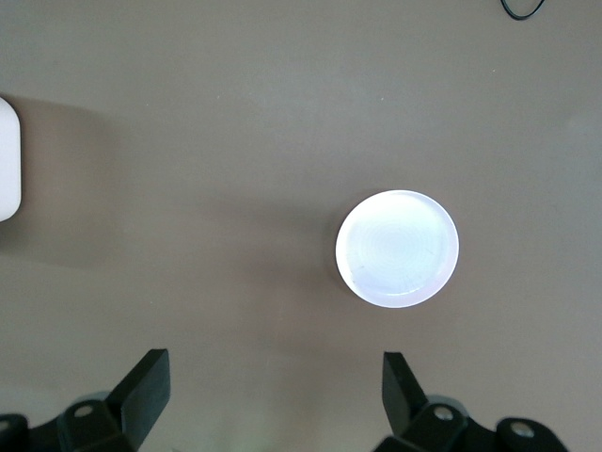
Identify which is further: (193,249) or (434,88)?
(193,249)

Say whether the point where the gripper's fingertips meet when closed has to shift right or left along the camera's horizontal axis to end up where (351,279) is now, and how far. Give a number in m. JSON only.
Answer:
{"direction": "right", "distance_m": 0.087}

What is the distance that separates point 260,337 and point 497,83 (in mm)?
539

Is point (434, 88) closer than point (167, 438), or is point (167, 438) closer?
point (434, 88)

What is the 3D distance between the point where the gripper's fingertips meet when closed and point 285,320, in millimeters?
458

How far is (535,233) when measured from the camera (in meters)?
0.56

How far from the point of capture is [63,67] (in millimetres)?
543

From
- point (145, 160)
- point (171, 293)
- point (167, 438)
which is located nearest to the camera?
point (145, 160)

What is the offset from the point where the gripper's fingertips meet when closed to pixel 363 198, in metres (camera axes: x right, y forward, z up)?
(0.104, 0.399, 0.105)

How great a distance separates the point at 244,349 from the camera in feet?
2.06

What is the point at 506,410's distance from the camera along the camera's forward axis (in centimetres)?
62.7

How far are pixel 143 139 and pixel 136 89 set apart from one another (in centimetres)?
7.4

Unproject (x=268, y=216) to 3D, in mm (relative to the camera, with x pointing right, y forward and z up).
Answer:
(-55, 575, 18)

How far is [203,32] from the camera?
52.4 cm

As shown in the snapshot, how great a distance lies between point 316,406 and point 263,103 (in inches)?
20.44

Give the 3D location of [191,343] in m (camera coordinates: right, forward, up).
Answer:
(-0.194, 0.629, -0.200)

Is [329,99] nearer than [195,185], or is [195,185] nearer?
[329,99]

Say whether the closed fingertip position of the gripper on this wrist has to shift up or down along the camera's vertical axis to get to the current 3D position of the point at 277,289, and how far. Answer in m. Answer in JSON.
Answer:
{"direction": "down", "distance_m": 0.042}

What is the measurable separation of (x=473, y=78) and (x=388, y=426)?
0.59m

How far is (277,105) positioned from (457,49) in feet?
0.89

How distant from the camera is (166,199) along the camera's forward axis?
0.58m

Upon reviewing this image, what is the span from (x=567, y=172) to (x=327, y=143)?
36.2 centimetres

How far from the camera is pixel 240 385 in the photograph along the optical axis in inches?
25.27

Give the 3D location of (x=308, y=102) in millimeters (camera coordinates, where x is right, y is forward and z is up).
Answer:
(7, 537, 185)

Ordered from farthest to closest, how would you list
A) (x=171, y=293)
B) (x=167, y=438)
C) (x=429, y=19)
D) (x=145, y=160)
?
(x=167, y=438)
(x=171, y=293)
(x=145, y=160)
(x=429, y=19)

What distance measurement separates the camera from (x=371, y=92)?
20.88 inches

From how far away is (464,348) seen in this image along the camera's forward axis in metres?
0.61
